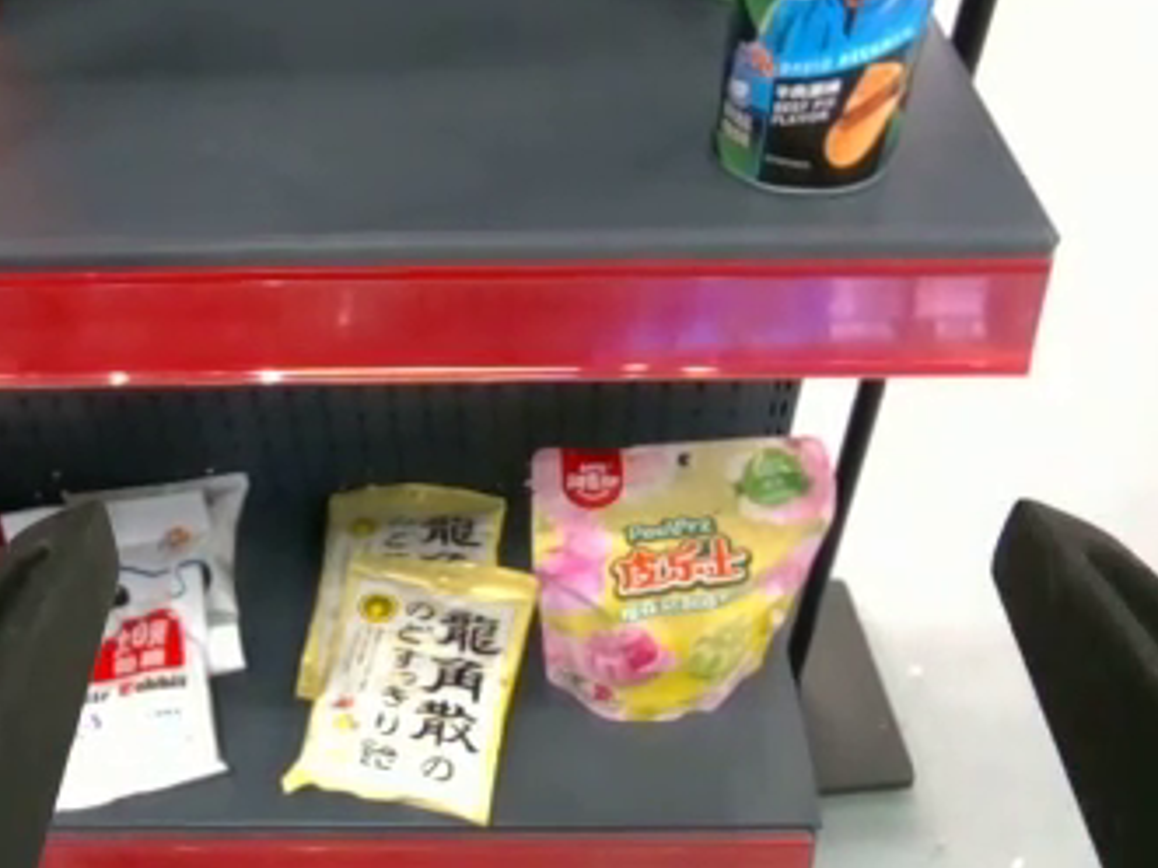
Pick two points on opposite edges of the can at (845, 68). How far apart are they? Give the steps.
Physical size ≈ 6.1 cm
Edge pixels: (730, 51), (910, 78)
Size in pixels = √((910 − 730)² + (78 − 51)²) = 182 px
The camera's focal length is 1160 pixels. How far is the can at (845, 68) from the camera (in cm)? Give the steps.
Distance from the camera = focal length × physical size ÷ size in pixels = 1160 × 6.1 ÷ 182 = 38.9 cm
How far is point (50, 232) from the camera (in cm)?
41.0
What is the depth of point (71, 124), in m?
0.47
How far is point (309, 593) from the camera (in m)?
0.85
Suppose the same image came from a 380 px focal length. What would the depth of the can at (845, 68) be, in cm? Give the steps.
Distance from the camera = focal length × physical size ÷ size in pixels = 380 × 6.1 ÷ 182 = 12.7 cm
